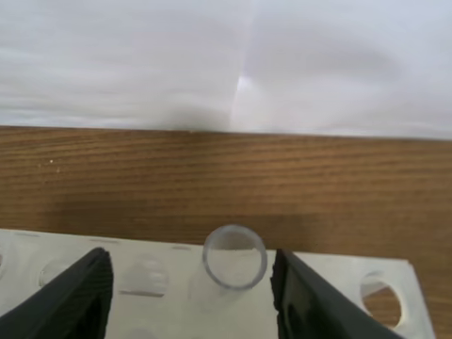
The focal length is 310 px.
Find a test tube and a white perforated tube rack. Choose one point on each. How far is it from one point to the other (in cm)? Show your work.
Test tube: pixel (233, 266), depth ≈ 12.0 cm
White perforated tube rack: pixel (155, 266), depth ≈ 12.0 cm
Gap across the image ≈ 3.0 cm
Depth gap = 12.0 − 12.0 = 0.0 cm
Total distance = √(gap across the image² + depth gap²) = √(3.0² + 0.0²) = 3.0 cm
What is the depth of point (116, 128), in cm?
27.7
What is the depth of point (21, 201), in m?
0.235
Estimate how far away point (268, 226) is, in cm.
22.7
